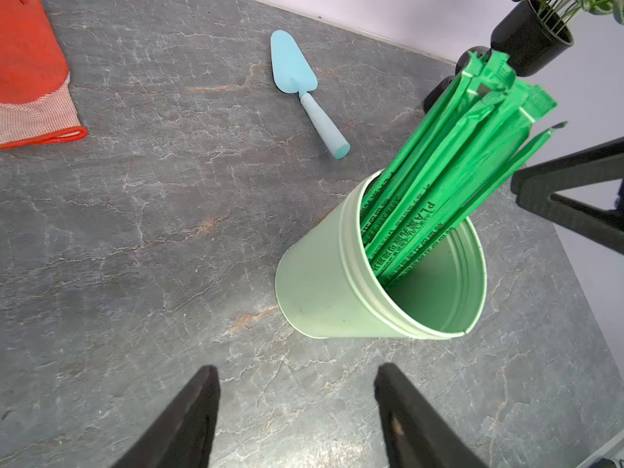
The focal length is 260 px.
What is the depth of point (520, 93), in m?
0.12
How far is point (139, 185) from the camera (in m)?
0.27
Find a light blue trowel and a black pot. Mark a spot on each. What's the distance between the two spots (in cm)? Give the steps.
Light blue trowel: pixel (296, 78), depth ≈ 38.5 cm
Black pot: pixel (525, 38), depth ≈ 36.1 cm
Gap across the image ≈ 31.7 cm
Depth gap = 38.5 − 36.1 = 2.4 cm
Total distance = √(gap across the image² + depth gap²) = √(31.7² + 2.4²) = 31.8 cm
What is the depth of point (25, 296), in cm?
20.7
